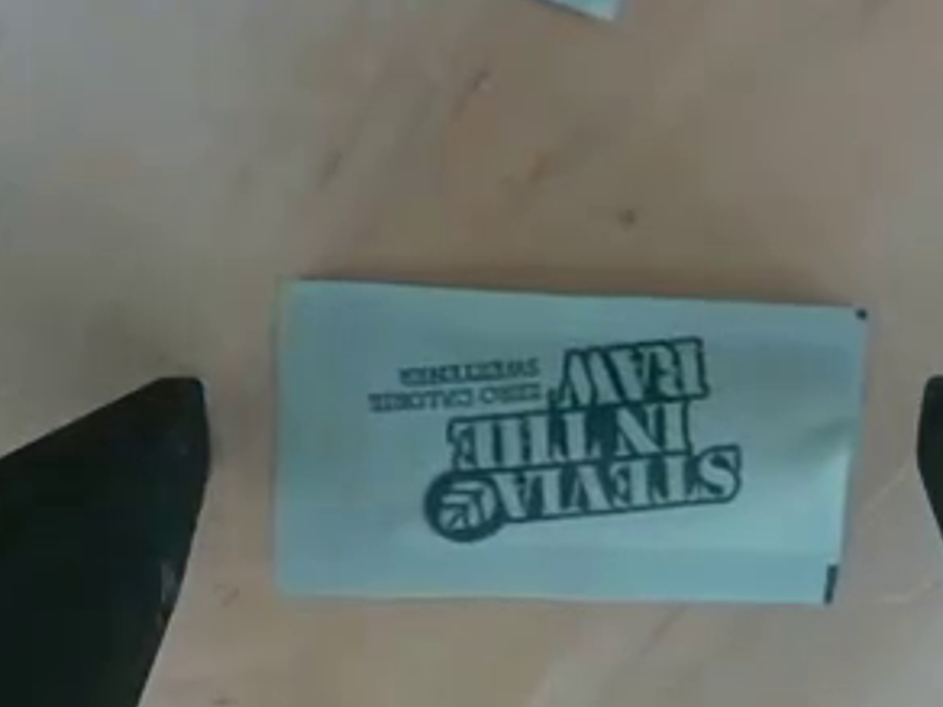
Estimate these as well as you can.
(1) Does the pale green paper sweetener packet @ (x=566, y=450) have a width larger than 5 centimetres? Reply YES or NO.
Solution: NO
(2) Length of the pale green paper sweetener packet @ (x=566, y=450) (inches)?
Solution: 2.5
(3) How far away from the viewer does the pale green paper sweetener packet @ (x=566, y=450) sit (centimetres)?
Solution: 11.4
